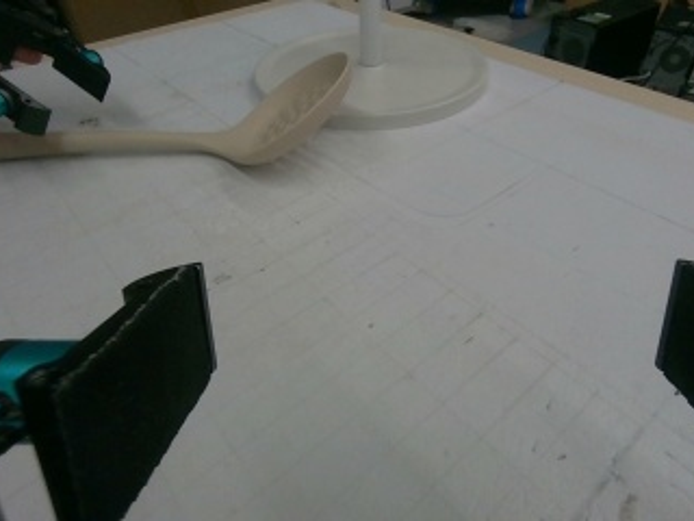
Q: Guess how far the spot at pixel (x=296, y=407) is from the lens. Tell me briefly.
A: The depth is 191 millimeters.
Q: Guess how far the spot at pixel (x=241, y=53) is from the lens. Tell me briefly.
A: The depth is 494 millimeters.
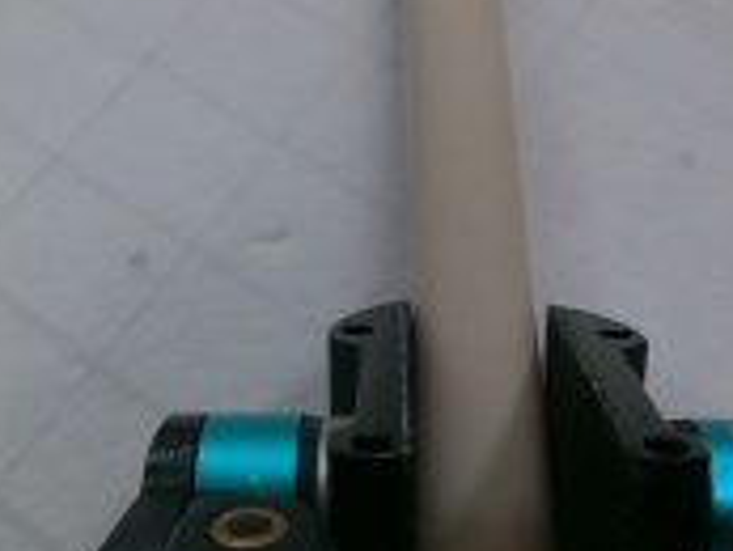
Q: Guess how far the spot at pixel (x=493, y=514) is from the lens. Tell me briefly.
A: The depth is 85 millimeters.
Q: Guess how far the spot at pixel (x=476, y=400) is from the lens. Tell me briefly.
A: The depth is 89 millimeters.
